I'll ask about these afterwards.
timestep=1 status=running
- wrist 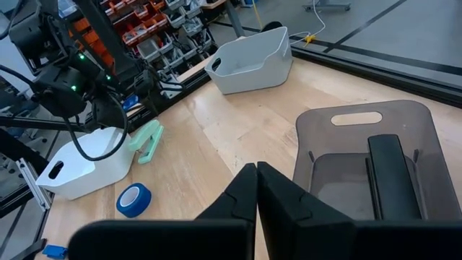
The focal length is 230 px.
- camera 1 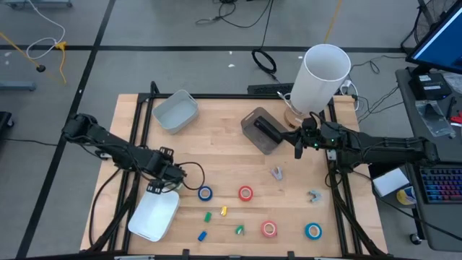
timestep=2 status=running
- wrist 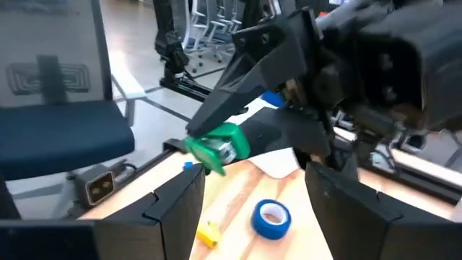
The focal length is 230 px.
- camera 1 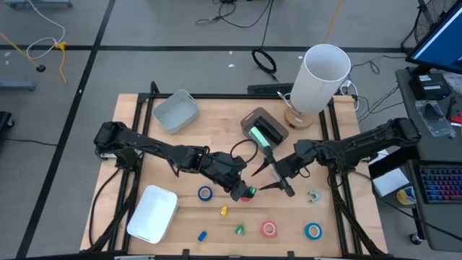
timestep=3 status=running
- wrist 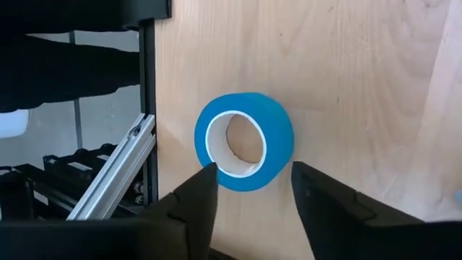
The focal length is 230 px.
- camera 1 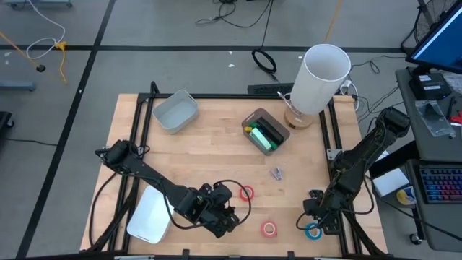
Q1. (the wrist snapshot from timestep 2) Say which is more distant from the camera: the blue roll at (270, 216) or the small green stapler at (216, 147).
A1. blue roll

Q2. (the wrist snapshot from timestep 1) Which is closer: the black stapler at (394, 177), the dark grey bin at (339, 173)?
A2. black stapler

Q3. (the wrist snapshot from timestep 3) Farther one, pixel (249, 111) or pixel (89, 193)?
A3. pixel (89, 193)

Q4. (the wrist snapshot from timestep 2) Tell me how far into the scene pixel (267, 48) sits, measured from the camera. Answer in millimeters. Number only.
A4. 136

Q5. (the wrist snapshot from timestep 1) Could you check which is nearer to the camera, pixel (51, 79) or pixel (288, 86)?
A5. pixel (51, 79)

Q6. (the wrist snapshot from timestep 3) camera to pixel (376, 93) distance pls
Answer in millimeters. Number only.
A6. 123

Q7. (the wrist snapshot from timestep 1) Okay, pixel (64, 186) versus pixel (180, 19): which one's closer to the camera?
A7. pixel (64, 186)

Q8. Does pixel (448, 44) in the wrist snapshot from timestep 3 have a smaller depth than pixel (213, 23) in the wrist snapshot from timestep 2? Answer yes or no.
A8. Yes

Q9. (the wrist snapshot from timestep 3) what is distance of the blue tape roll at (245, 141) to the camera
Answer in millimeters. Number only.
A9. 168

